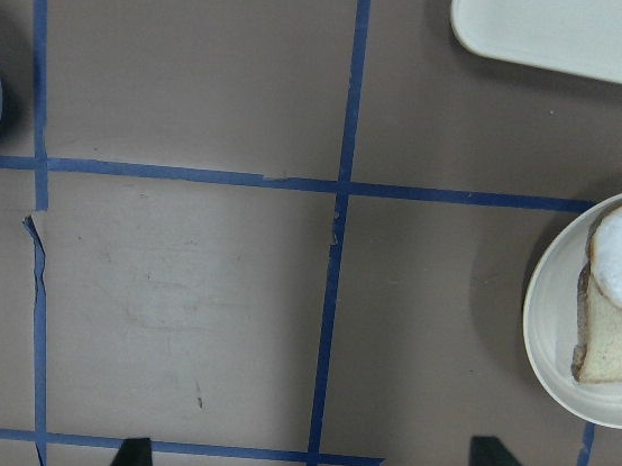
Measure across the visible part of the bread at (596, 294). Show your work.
Real size ~ 13.3 cm
Opposite edges: (596, 221), (596, 382)
Apparent size = 382 - 221 = 161 px
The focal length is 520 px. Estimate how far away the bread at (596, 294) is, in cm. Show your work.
Depth = focal length * real size / apparent size = 520 * 13.3 / 161 = 43.0 cm
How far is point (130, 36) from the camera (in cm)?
39.2
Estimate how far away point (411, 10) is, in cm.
38.9
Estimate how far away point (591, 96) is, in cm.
40.1
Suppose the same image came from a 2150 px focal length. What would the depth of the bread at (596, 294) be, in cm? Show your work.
Depth = focal length * real size / apparent size = 2150 * 13.3 / 161 = 177.6 cm
